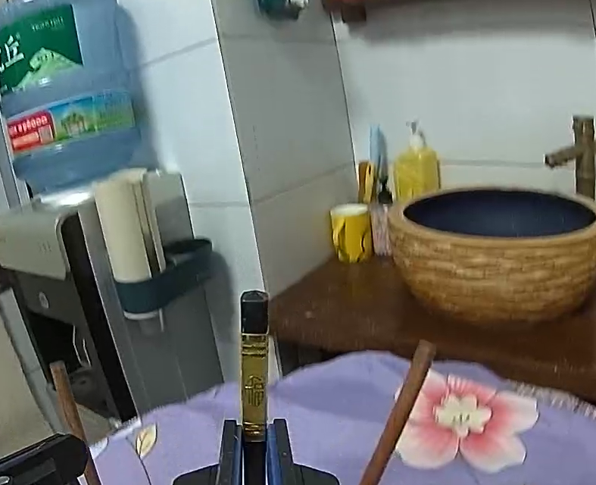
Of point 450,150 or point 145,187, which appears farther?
point 450,150

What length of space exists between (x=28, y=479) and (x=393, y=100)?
1.027 meters

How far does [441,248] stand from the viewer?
0.615m

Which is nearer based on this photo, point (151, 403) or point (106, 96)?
point (106, 96)

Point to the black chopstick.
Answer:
(254, 369)

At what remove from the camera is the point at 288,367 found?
0.906 meters

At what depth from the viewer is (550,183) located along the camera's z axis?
0.874 metres

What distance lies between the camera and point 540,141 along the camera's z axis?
2.820ft

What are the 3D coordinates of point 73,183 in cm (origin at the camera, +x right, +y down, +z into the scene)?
(-40.0, -11.7, 77.4)

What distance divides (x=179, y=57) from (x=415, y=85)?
0.505 meters

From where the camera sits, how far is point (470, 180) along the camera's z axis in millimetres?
974

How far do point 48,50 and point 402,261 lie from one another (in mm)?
677

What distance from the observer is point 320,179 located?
0.995 m

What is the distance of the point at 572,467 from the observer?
0.346 m

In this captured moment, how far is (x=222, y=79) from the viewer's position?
2.480 feet

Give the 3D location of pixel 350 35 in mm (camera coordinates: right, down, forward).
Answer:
(129, -487, 1016)

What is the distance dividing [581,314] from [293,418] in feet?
1.603

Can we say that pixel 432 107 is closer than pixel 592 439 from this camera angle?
No
